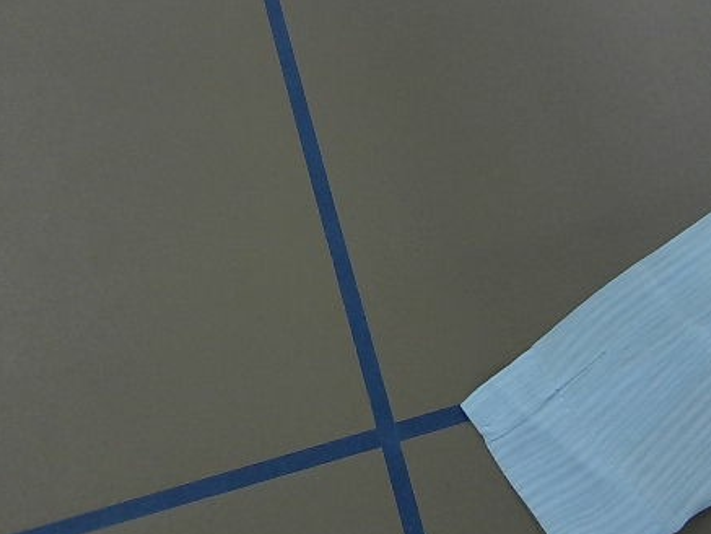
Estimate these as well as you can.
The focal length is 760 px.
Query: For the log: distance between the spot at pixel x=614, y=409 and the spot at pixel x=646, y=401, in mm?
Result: Somewhere around 18 millimetres.
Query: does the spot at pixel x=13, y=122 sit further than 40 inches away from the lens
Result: no
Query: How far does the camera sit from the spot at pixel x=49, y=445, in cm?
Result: That's 42.3 centimetres.
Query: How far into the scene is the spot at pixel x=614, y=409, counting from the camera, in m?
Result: Approximately 0.396 metres.
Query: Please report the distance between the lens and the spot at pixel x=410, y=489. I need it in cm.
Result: I'd say 39.7 centimetres.
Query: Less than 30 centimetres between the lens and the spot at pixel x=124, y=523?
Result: no
